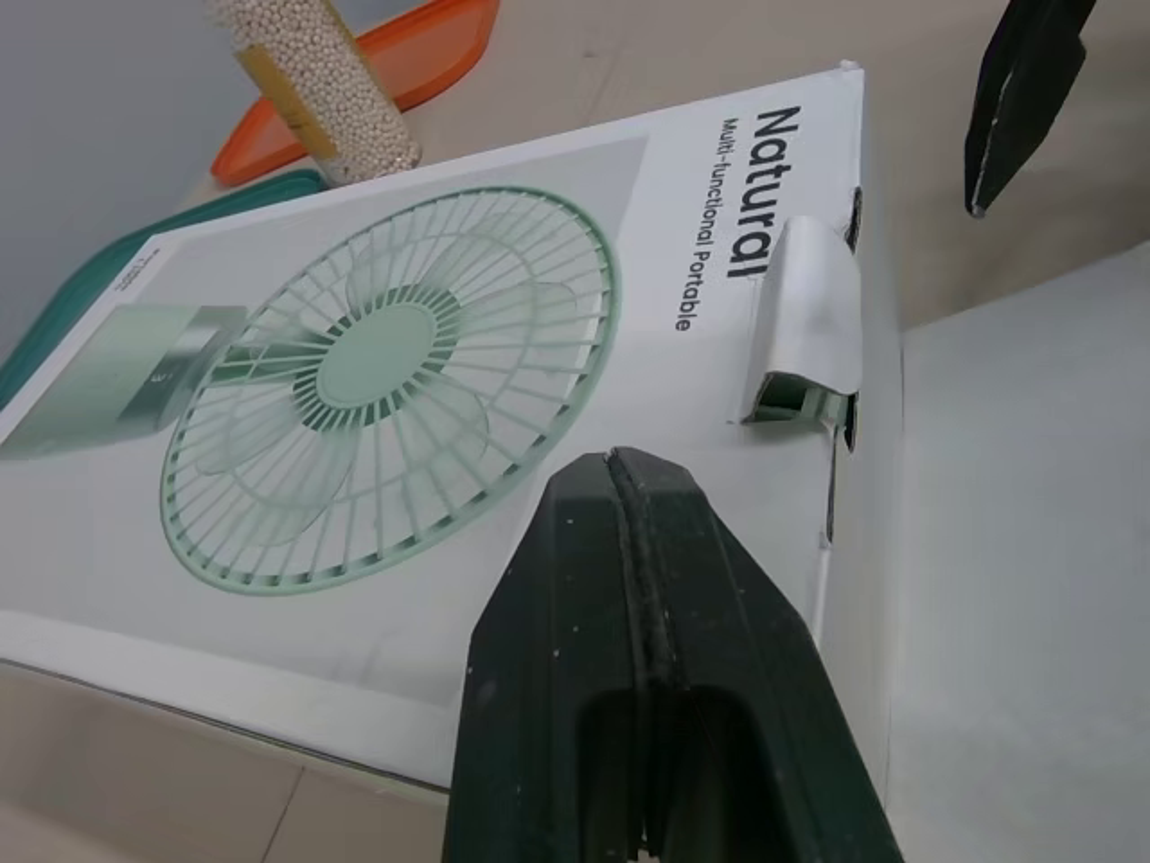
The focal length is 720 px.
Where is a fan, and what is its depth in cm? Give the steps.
Location: (405, 378)
Endpoints: (172, 548), (603, 240)
Size in the image = sqrt((603 - 172)**2 + (548 - 240)**2) = 530 px
Actual size ~ 10.9 cm
Depth = focal length * actual size / size in the image = 720 * 10.9 / 530 = 14.8 cm
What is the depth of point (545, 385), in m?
0.13
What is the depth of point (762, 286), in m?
0.12
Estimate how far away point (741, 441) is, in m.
0.11
